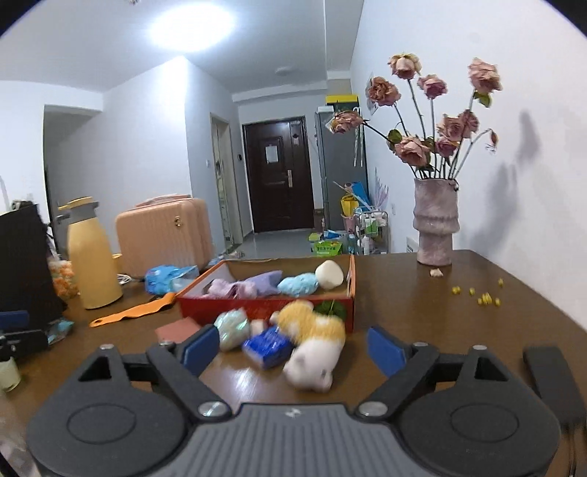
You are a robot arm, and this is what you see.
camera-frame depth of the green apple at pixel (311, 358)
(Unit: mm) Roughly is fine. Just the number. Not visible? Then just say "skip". skip
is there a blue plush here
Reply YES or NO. YES.
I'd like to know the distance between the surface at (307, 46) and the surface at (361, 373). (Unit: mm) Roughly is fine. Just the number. 3634
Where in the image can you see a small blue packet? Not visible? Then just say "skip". (269, 345)
